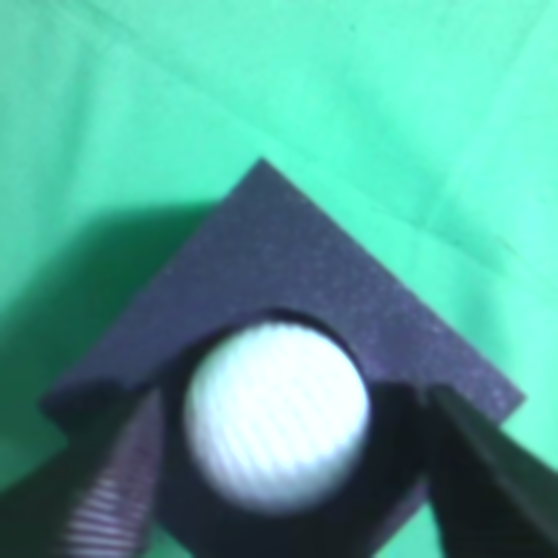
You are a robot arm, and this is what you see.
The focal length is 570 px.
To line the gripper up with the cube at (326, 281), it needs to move one centimetre to the right.
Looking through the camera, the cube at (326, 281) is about thirteen centimetres away.
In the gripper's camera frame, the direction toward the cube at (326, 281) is up.
